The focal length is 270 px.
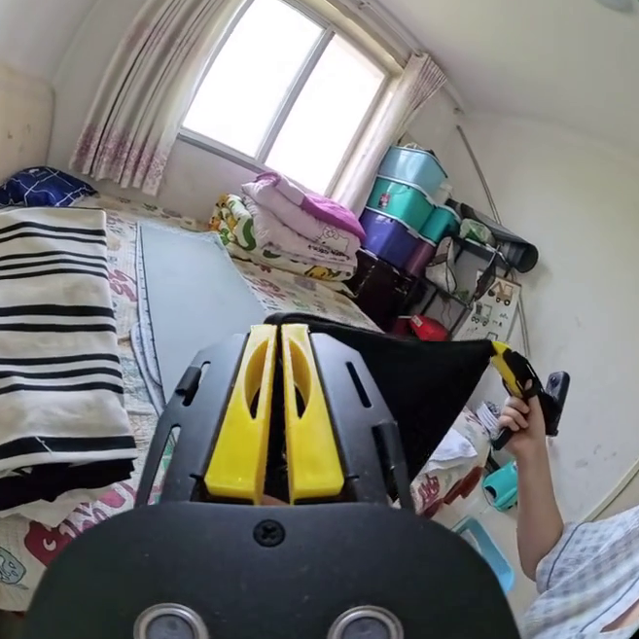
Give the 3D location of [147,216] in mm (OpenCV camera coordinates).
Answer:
(-1145, -710, 1533)

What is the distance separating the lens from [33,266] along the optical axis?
227 millimetres

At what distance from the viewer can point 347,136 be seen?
8.224 feet

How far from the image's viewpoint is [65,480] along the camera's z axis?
0.17 m

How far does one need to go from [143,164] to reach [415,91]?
106.31 inches

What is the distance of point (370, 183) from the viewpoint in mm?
2489

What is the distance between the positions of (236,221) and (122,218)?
0.73 metres

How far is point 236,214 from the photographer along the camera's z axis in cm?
161.0

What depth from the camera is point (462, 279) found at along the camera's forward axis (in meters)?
2.60

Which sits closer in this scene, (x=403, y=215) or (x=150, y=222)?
(x=150, y=222)

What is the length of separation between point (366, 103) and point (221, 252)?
2.31 meters

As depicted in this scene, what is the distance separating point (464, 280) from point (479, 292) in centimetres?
38.2

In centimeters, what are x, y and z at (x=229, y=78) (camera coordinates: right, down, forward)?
(-65.3, -198.5, 163.0)

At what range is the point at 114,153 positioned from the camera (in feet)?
4.37

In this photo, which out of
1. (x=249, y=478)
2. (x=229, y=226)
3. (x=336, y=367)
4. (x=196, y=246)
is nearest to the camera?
(x=249, y=478)

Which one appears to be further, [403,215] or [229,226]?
[403,215]

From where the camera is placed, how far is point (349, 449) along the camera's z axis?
0.07 metres

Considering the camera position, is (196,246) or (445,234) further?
(445,234)

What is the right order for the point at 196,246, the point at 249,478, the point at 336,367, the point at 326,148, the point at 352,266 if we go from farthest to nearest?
the point at 326,148 → the point at 352,266 → the point at 196,246 → the point at 336,367 → the point at 249,478

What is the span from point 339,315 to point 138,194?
172.9 cm

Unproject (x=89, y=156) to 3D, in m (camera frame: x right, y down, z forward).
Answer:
(-1.529, -1.151, 1.234)

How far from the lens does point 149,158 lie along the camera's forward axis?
1465 mm

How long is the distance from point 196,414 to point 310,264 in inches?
74.04
